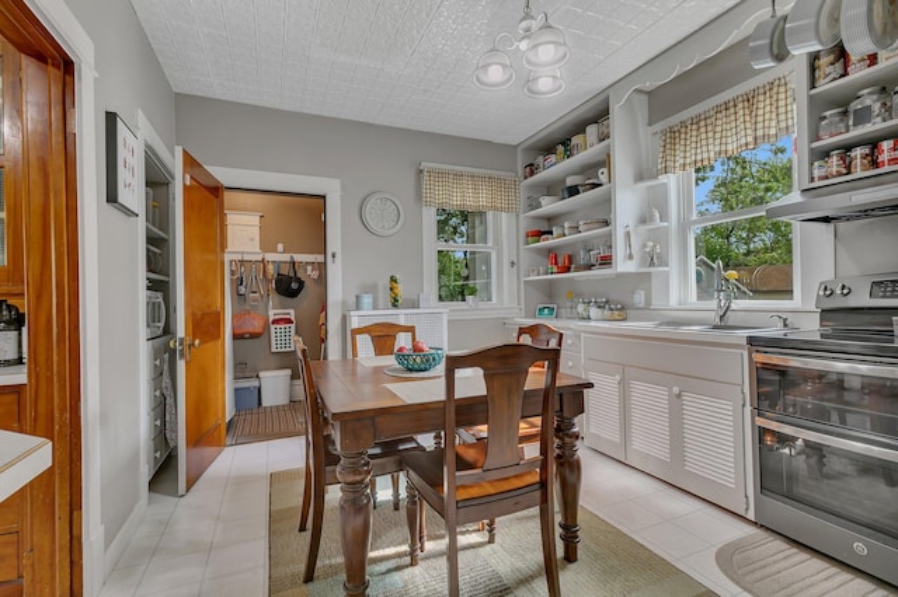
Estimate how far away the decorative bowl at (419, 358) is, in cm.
202.7
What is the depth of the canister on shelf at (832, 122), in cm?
208.6
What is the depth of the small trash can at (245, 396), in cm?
455.9
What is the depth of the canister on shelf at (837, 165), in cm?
204.5
